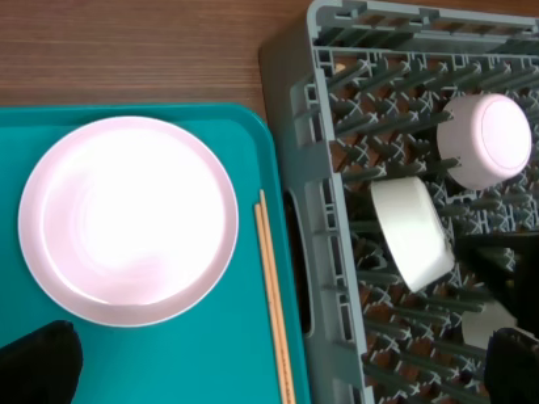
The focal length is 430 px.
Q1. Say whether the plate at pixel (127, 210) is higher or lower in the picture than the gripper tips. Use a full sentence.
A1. The plate at pixel (127, 210) is higher in the picture.

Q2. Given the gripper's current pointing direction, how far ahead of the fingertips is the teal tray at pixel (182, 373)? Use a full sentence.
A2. The approach depth from the fingertips to the teal tray is about 0.213 meters.

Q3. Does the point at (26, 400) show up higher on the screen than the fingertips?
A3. No.

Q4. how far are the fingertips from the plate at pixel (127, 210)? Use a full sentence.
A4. The plate at pixel (127, 210) lies roughly 0.330 meters from the fingertips.

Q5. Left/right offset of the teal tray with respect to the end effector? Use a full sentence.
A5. With respect to the gripper tips, the lateral displacement of the teal tray is 0.095 meters left.

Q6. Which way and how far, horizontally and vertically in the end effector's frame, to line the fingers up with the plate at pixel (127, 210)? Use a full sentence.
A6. In gripper coordinates, pointing the fingers straight at the plate at pixel (127, 210) calls for a shift of 0.144 meters left and 0.115 meters down.

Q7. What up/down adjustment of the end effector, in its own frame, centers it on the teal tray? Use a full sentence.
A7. The vertical component of the teal tray's offset from the gripper axis, in the wrist image, is 0.256 meters down.

